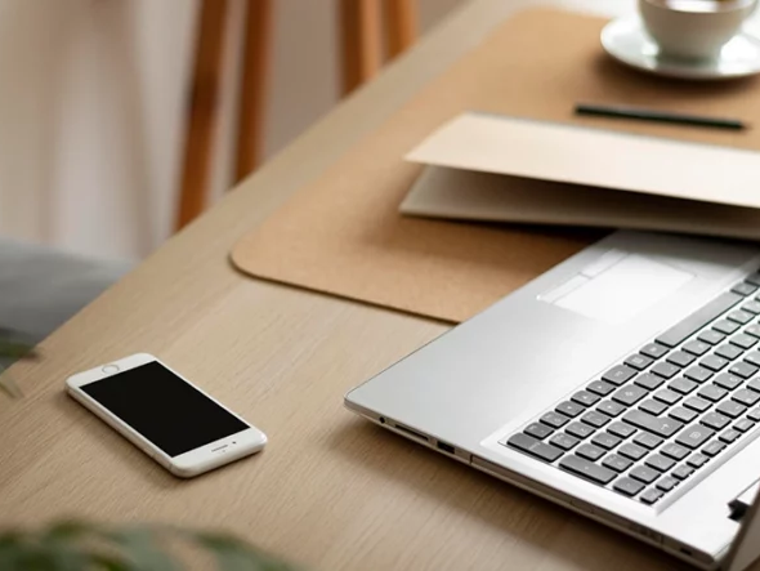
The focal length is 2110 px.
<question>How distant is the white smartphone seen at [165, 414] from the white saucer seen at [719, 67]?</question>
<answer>~69 centimeters</answer>
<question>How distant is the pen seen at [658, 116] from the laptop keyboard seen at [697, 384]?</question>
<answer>~43 centimeters</answer>
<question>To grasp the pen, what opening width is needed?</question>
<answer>~1 centimeter</answer>
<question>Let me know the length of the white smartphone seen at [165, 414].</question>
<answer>~13 centimeters</answer>
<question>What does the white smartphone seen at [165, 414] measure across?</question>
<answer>~6 centimeters</answer>
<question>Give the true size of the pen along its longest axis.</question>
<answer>~14 centimeters</answer>
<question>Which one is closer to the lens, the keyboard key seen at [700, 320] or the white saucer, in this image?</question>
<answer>the keyboard key</answer>
